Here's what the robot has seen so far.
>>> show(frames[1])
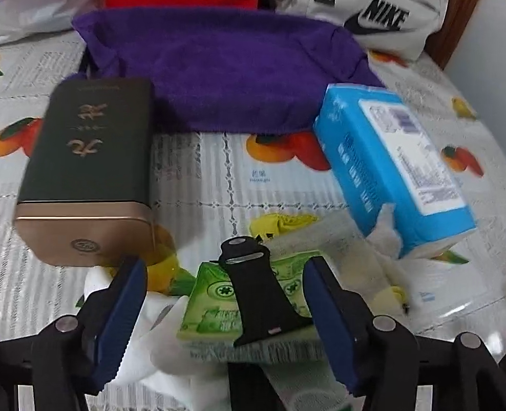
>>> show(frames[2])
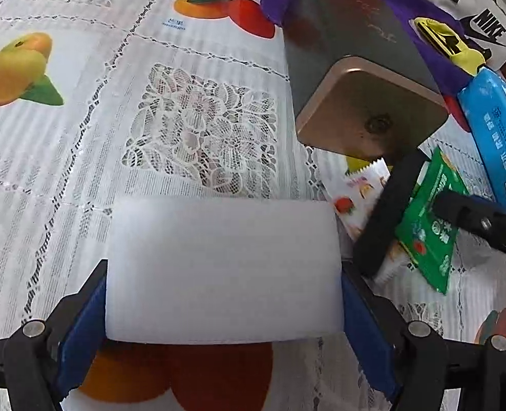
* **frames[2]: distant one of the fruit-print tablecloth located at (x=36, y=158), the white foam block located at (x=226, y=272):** the fruit-print tablecloth
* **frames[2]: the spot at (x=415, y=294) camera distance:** 0.165 metres
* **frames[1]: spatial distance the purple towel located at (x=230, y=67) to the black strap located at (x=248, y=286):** 0.272 metres
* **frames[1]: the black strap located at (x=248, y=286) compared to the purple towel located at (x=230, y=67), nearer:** the black strap
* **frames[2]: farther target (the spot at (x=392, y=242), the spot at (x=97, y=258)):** the spot at (x=392, y=242)
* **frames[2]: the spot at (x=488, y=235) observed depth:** 0.135 metres
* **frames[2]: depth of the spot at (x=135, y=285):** 0.091 metres
